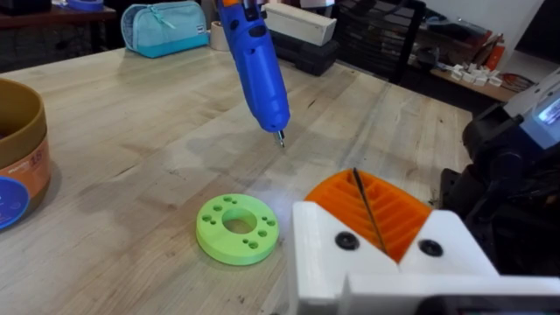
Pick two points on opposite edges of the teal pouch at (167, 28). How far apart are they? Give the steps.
Physical size ≈ 19.2 cm
Edges: (122, 32), (206, 26)
Apparent size = sqrt((206 - 122)^2 + (32 - 26)^2) = 84 px
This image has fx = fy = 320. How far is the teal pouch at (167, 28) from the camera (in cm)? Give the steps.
Depth = focal length * physical size / apparent size = 320 * 19.2 / 84 = 73.1 cm
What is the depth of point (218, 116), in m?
0.525
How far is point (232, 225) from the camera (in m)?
0.349
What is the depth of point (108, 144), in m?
0.413
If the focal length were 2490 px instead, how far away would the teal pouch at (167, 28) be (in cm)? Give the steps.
Depth = focal length * physical size / apparent size = 2490 * 19.2 / 84 = 569.1 cm
